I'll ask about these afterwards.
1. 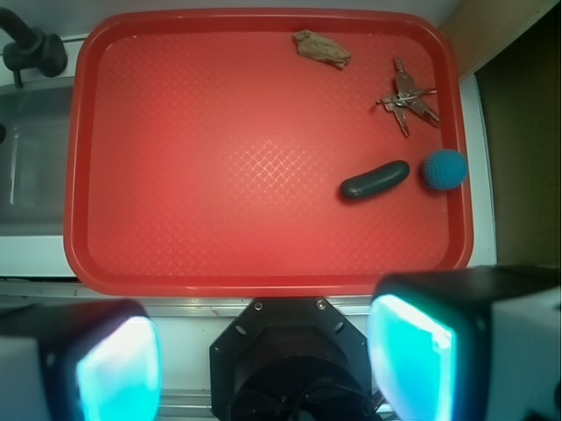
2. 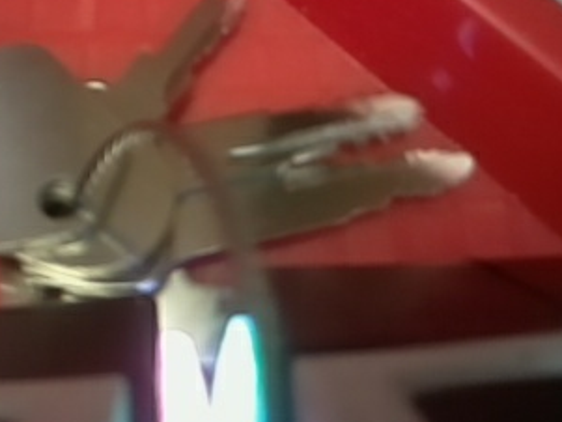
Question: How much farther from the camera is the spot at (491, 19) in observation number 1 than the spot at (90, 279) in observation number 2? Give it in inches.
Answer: 6.5 inches

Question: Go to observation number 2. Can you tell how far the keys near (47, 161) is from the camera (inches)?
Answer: around 2.8 inches

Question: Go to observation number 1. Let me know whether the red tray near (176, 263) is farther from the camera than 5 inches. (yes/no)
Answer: yes

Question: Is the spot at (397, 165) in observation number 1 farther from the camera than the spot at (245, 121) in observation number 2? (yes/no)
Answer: yes

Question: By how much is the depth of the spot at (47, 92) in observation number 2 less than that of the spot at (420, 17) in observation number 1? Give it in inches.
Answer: 9.0 inches

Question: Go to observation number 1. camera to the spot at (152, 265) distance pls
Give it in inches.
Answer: around 11.2 inches

